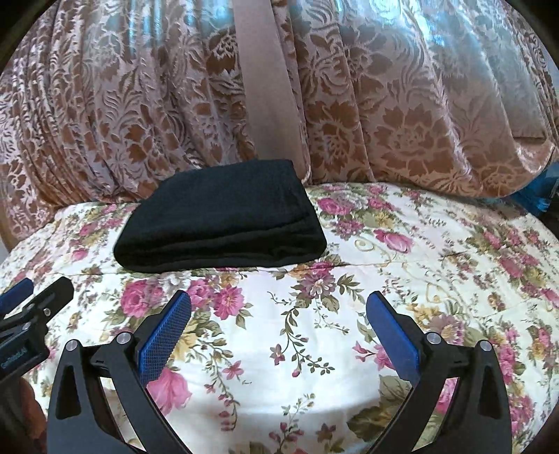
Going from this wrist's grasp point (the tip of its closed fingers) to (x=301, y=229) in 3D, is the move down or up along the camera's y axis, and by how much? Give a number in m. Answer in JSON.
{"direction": "up", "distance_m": 0.041}

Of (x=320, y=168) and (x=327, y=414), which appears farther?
(x=320, y=168)

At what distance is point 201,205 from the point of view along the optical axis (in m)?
0.29

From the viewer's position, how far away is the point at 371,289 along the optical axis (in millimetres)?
231

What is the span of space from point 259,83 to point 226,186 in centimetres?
21.5

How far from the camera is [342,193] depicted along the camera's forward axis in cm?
43.9

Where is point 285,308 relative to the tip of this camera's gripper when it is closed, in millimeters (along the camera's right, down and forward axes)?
(4, 41, 86)

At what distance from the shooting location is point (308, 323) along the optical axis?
200mm

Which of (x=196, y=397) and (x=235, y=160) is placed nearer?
(x=196, y=397)

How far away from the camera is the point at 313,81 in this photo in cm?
35.0

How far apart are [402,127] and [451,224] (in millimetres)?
228

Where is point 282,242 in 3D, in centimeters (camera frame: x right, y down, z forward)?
(0.3, 1.0, 26.2)

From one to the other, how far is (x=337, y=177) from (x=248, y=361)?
1.556ft

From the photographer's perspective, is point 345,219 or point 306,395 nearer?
point 306,395

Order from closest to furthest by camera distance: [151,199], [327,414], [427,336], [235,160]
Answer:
[427,336]
[327,414]
[151,199]
[235,160]

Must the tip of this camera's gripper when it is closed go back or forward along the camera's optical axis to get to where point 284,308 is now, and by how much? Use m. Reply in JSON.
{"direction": "forward", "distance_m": 0.086}

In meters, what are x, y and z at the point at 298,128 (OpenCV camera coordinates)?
(0.037, -0.209, 0.392)

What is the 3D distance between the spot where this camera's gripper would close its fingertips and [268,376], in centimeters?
8.6

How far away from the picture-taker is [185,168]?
478 mm

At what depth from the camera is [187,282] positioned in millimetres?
244

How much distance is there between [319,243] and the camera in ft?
0.89

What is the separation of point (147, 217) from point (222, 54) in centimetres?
38.7

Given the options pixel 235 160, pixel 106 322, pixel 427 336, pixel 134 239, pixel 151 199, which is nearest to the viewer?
pixel 427 336

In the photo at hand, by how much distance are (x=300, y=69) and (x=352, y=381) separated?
0.49m

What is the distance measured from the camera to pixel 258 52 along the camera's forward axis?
291 millimetres

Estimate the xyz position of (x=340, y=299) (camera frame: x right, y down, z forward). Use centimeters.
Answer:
(6.6, 7.2, 22.2)

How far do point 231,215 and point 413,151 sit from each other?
416 millimetres
